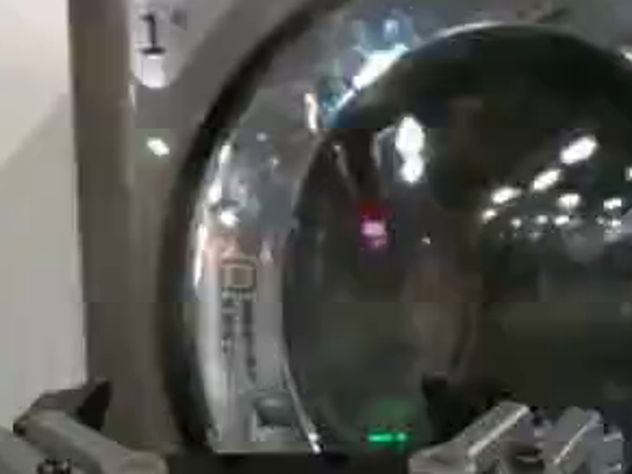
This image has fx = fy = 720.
**Give me the direct distance from the spot at pixel (253,331) to the dryer door at (522,231).**
Roughly 10.1 inches in a straight line.

**Find the distance between the dryer door at (522,231) and the camera.**
25.2 inches from the camera.

**delta depth the spot at pixel (559,322) vs the spot at pixel (253,331)?**
The spot at pixel (559,322) is 4.2 inches farther back.

**Could you estimate how far the spot at pixel (624,292) is from the camera?**
Roughly 25.8 inches from the viewpoint.

**Find the distance between the spot at pixel (187,138) and the camera.**
Roughly 21.0 inches.

**From this vantage point, how far off is the spot at pixel (203,364)?**
20.8 inches or so.

**Determine whether the spot at pixel (392,57) is located at a distance greater than 30 inches from the camera. Yes or no?**
no

**What's the distance to the spot at pixel (114,394) from the camera position?**
Approximately 20.6 inches.

